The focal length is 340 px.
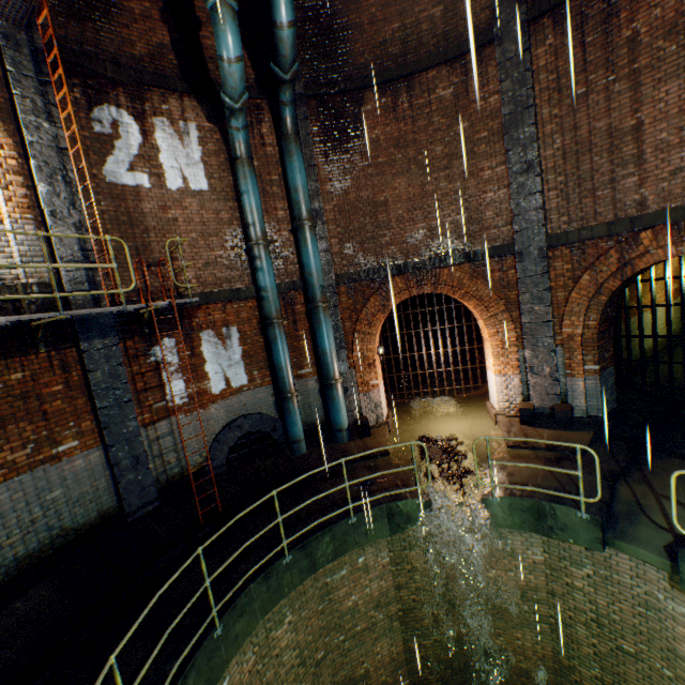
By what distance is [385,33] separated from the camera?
888 cm

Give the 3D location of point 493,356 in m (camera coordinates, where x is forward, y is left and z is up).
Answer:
(9.55, -4.22, -0.40)

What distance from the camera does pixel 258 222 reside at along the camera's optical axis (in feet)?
28.1

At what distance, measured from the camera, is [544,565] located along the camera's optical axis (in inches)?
270

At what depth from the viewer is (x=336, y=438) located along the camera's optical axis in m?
9.67

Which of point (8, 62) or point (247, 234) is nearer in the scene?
point (8, 62)

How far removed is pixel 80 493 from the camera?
650 centimetres

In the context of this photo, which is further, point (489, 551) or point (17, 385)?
point (489, 551)

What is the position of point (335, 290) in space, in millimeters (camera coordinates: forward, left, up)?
(9641, 196, 1461)

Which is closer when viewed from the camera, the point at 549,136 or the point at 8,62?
the point at 8,62

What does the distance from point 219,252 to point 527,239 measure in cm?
767

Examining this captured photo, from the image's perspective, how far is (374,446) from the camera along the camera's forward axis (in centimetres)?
935

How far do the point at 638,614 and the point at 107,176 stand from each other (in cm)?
1300

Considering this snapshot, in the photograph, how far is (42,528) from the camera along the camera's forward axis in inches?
233

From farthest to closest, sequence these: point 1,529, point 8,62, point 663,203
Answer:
point 663,203
point 8,62
point 1,529

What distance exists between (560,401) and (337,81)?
10238mm

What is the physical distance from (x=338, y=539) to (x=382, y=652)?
3.27 m

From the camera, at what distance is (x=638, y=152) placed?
698 centimetres

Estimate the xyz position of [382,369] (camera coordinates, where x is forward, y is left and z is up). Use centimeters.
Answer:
(1688, -198, -134)

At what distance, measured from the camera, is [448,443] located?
31.4ft

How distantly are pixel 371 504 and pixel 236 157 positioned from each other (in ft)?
28.3

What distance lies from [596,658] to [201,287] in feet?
37.1

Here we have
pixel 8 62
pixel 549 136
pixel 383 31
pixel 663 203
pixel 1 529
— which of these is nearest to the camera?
pixel 1 529
